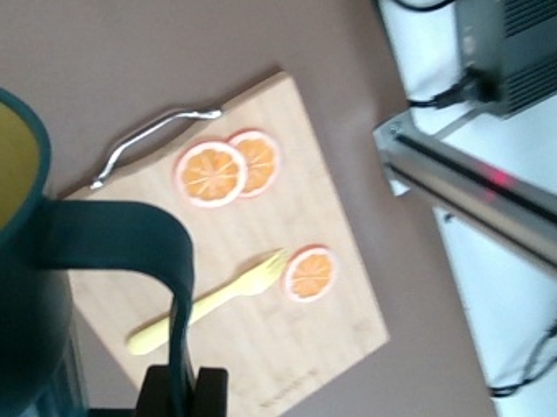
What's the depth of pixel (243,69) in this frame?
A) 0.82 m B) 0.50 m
B)
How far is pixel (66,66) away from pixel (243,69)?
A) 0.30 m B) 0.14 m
B)
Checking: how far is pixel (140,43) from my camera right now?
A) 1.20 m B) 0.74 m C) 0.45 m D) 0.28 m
C)
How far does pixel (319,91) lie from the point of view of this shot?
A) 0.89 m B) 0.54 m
B)
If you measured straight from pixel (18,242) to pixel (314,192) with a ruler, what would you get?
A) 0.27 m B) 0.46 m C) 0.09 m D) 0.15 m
B)
